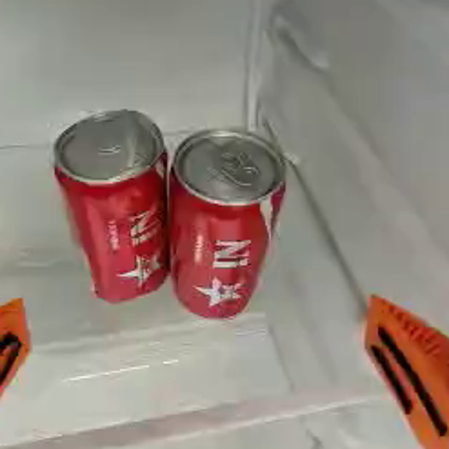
camera depth of the red drink can at pixel (228, 177): 20.7 cm
the red drink can at pixel (228, 177) overall length: 10.8 cm
true width of the red drink can at pixel (228, 177): 5.2 cm
